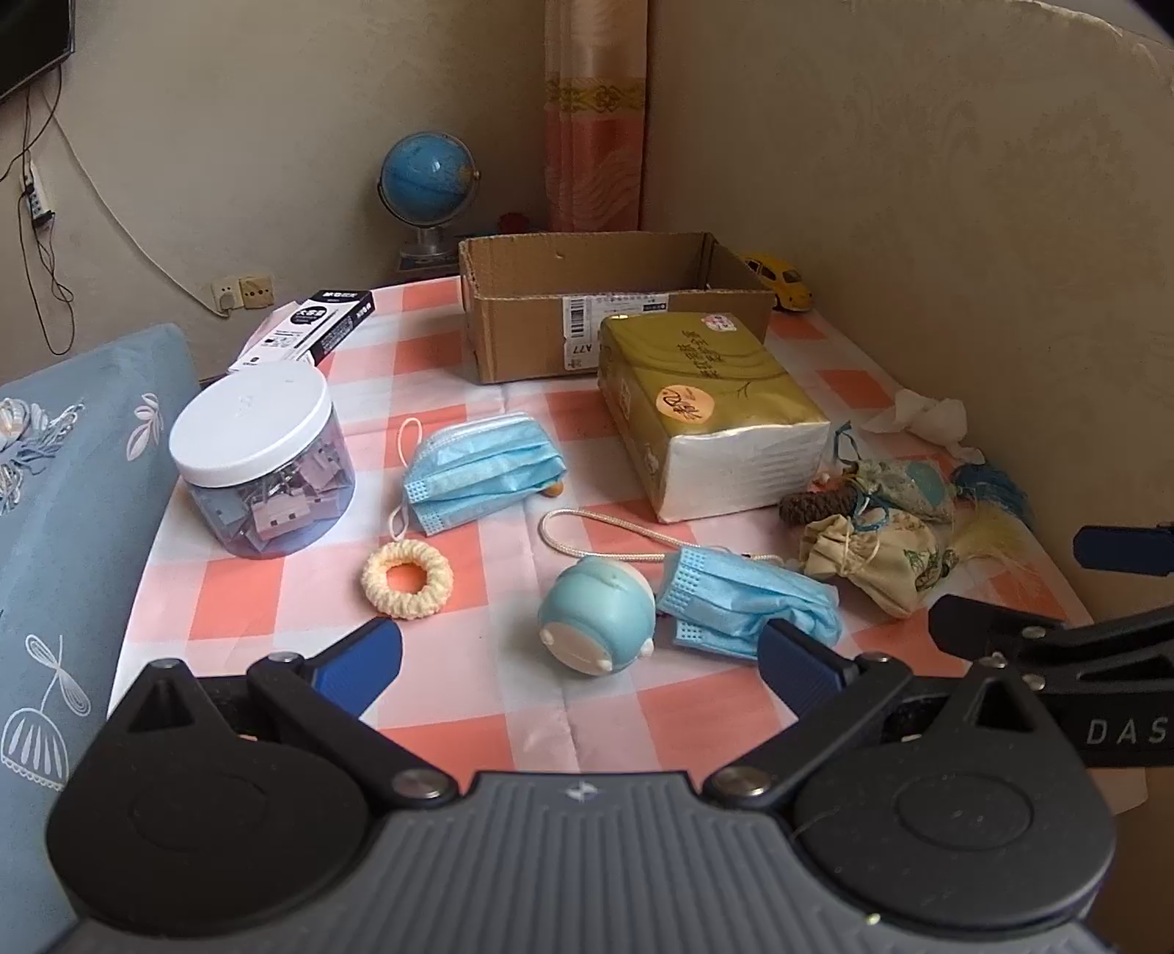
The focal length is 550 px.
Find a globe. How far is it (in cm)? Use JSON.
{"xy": [430, 177], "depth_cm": 94.7}
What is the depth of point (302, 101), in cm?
88.5
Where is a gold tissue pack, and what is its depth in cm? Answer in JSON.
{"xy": [709, 408], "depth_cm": 26.7}
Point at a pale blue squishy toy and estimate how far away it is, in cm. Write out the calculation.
Location: (596, 613)
Endpoints: (546, 647), (650, 585)
Apparent span = sqrt((650 - 546)**2 + (647 - 585)**2) = 121 px
Actual span ~ 4.8 cm
Depth = focal length * actual span / apparent span = 550 * 4.8 / 121 = 21.8 cm
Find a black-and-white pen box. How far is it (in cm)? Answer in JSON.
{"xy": [312, 327], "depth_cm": 42.3}
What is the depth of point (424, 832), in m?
0.051
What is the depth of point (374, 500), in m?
0.303
